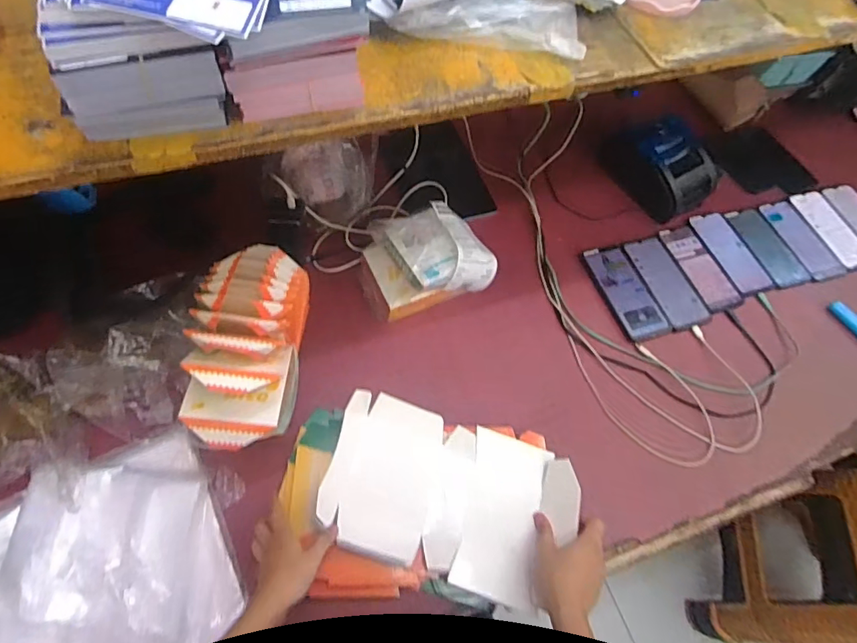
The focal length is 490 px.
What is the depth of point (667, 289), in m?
0.834
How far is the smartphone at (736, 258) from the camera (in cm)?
88.1
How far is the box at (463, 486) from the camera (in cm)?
62.2
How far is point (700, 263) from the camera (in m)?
0.846
